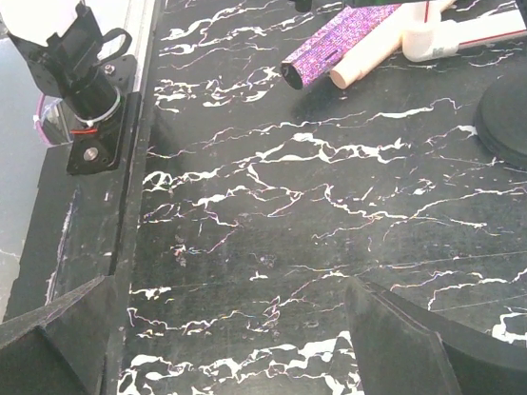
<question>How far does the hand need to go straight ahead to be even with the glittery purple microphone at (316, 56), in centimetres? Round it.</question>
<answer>33 cm more.</answer>
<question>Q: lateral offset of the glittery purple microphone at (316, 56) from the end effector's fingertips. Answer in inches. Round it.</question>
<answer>Should be 4 in to the right.</answer>
